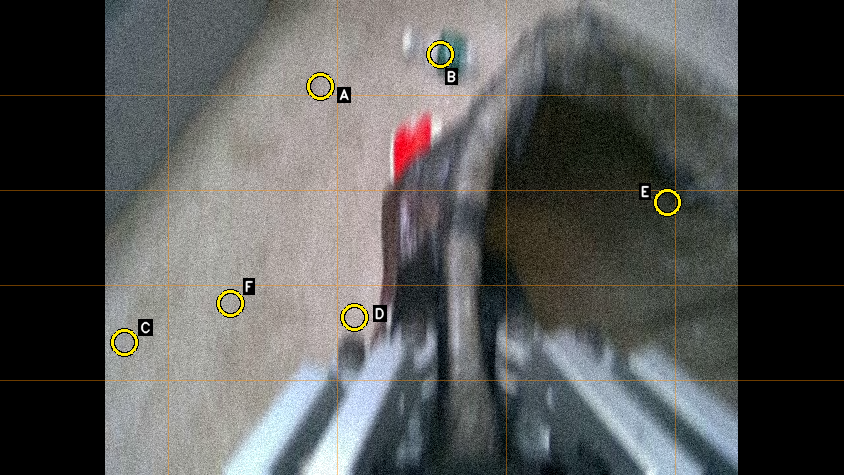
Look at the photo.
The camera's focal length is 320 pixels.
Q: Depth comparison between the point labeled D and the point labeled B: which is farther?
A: Looks like the point labeled B.
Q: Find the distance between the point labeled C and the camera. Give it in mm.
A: Maybe 405 mm.
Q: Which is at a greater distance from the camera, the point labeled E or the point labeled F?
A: The point labeled F, by depth.
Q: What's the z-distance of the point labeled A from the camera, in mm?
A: The depth is 683 mm.
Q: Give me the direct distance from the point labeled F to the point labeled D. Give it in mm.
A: ~169 mm
